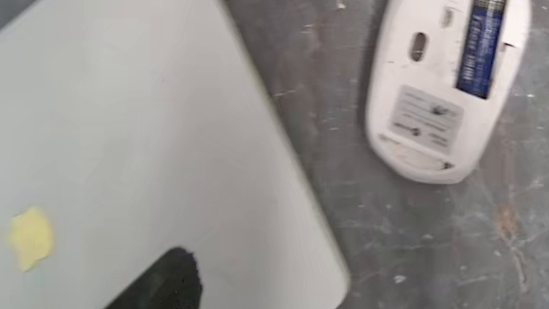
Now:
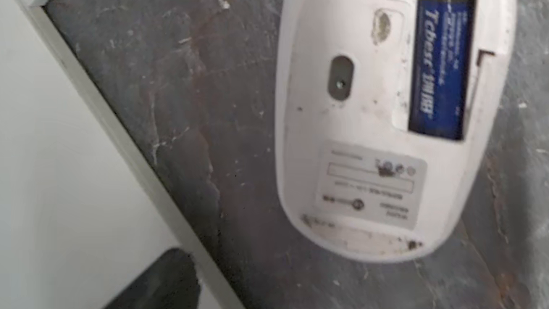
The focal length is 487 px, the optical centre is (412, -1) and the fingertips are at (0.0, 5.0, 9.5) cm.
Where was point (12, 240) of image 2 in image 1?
[170, 144]
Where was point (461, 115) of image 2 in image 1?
[489, 83]
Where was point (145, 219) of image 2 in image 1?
[265, 140]
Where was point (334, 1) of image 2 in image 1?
out of view
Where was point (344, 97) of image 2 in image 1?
[418, 59]
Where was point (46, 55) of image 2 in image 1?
[220, 22]
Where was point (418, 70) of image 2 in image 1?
[465, 51]
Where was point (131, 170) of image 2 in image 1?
[263, 104]
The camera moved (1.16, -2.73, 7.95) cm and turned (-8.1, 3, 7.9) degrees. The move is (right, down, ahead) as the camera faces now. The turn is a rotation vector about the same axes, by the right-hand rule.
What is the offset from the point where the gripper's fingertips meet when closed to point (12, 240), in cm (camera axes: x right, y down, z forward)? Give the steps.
Same point in image 1: (170, 144)
Lens distortion: small
Without the rotation = (170, 144) rotated by (8.1, -3, -7.9) degrees = (164, 107)
Parallax in x = 164 - 12 = 152 px
Pixels from centre = 164 - 412 = -248 px
Depth = (focal length * move right - pixels from centre * move ahead) / parallax = (487 * 1.16 - (-248) * 7.95) / 152 = (564.92 - (-1971.6)) / 152 = 2536.52 / 152 = 16.7 cm
Right of the camera: about -13.8 cm
Down from the camera: about 7.8 cm
Offset = (right, down, depth) - fingertips = (-13.8, 7.8, 16.7) - (0.0, 5.0, 9.5) = (-13.8, 2.8, 7.2) cm
Between the fingers? no
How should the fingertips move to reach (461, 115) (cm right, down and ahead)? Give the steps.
Same point in image 1: (489, 83)
Lens distortion: small
Without the rotation = (489, 83) rotated by (8.1, -3, -7.9) degrees = (468, 4)
Parallax in y = 4 - 115 = -111 px
Pixels from centre = 4 - (-1) = 5 px
Depth = (focal length * move down - pixels from centre * move ahead) / parallax = (487 * (-2.73) - 5 * 7.95) / (-111) = (-1329.51 - 39.75) / (-111) = -1369.26 / (-111) = 12.3 cm
Right of the camera: about 1.3 cm
Down from the camera: about 2.7 cm
Offset = (right, down, depth) - fingertips = (1.3, 2.7, 12.3) - (0.0, 5.0, 9.5) = (1.3, -2.3, 2.8) cm
Between the fingers? no
